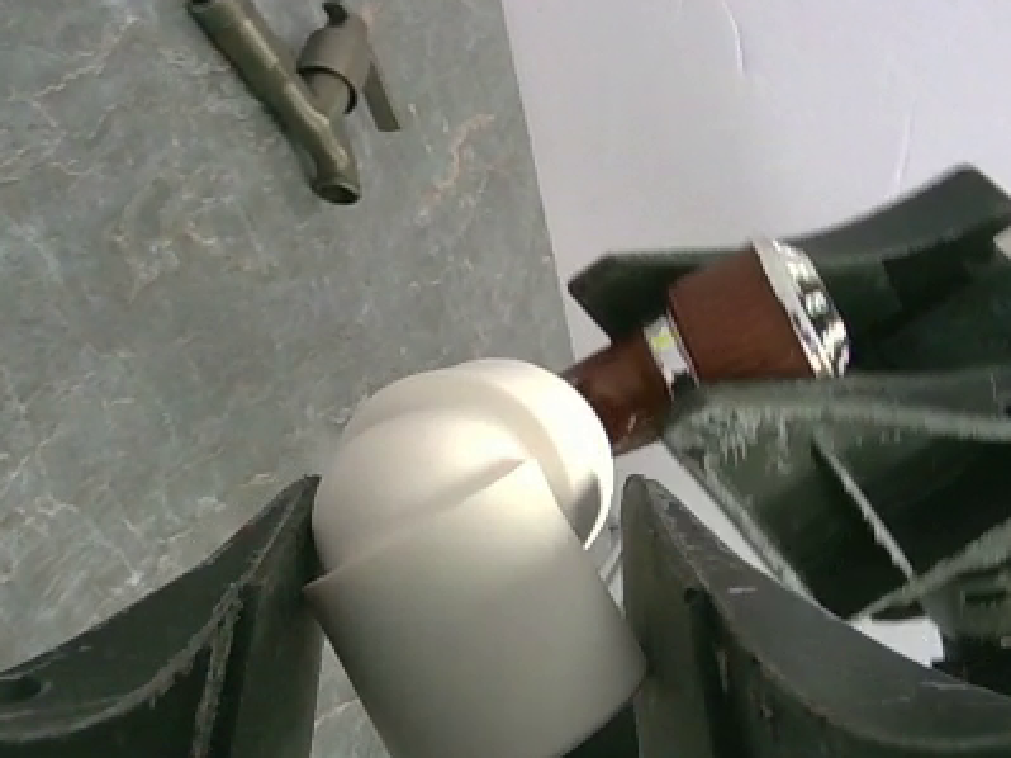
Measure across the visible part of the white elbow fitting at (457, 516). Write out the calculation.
Real span ≈ 5.2 cm
Endpoints: (393, 387), (572, 745)
Apparent span = √((572 − 393)² + (745 − 387)²) = 400 px
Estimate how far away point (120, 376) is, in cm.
29.4
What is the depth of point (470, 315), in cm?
57.7
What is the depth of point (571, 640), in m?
0.116
